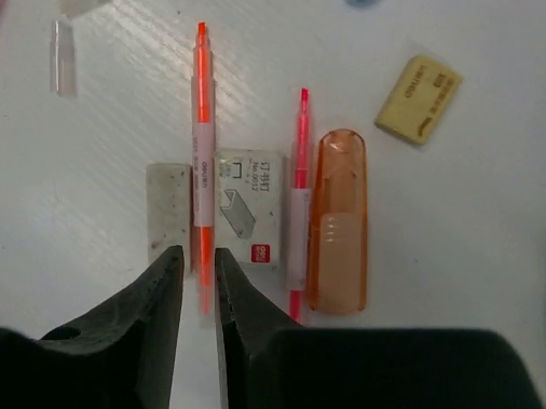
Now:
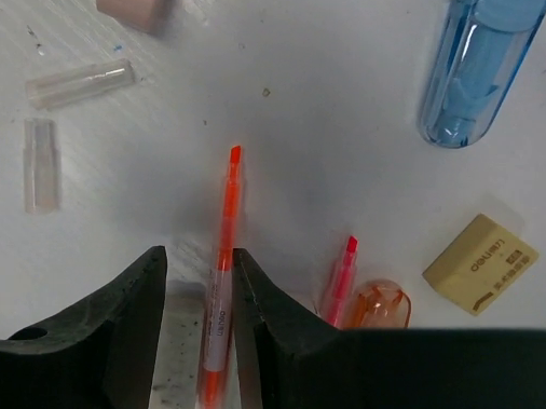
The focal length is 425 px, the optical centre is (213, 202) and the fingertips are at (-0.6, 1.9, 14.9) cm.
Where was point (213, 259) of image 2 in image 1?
[193, 117]
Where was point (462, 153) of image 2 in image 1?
[379, 9]
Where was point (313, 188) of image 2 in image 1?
[266, 52]
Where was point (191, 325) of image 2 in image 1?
[179, 175]
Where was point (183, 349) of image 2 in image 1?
[175, 201]
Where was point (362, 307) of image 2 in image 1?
[323, 149]
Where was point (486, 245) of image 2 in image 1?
[412, 74]
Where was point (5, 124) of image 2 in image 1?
[39, 32]
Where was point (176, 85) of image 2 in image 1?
out of view
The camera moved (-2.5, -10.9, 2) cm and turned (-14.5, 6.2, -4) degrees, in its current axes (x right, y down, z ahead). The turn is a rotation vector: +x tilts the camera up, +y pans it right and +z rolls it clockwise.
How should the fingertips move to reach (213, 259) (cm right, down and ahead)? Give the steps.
Same point in image 1: (193, 117)
Lens distortion: small
Without the rotation = (193, 117) rotated by (14.5, -6.2, 4) degrees = (153, -8)
Shift in y = -8 - 259 = -267 px
Pixels from centre = -8 - 202 = -210 px
Depth = (focal length · move down - pixels from centre · move ahead) / shift = (425 · (-10.9) - (-210) · 2) / (-267) = (-4632.5 - (-420)) / (-267) = -4212.5 / (-267) = 15.8 cm
Right of the camera = (x - centre x) · depth / focal length = (213 - 213) · 15.8 / 425 = 0.0 cm
Down from the camera = (y - centre y) · depth / focal length = (259 - 202) · 15.8 / 425 = 2.1 cm
From the fingertips = (right, down, depth) - fingertips = (0.0, 2.1, 15.8) - (-0.6, 1.9, 14.9) = (0.6, 0.2, 0.9) cm
Between the fingers? yes
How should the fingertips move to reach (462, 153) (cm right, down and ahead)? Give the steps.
Same point in image 1: (379, 9)
Lens distortion: small
Without the rotation = (379, 9) rotated by (14.5, -6.2, 4) degrees = (368, -116)
Shift in y = -116 - 153 = -269 px
Pixels from centre = -116 - 202 = -318 px
Depth = (focal length · move down - pixels from centre · move ahead) / shift = (425 · (-10.9) - (-318) · 2) / (-269) = (-4632.5 - (-636)) / (-269) = -3996.5 / (-269) = 14.9 cm
Right of the camera = (x - centre x) · depth / focal length = (462 - 213) · 14.9 / 425 = 8.7 cm
Down from the camera = (y - centre y) · depth / focal length = (153 - 202) · 14.9 / 425 = -1.7 cm
From the fingertips = (right, down, depth) - fingertips = (8.7, -1.7, 14.9) - (-0.6, 1.9, 14.9) = (9.3, -3.6, 0.0) cm
Between the fingers? no
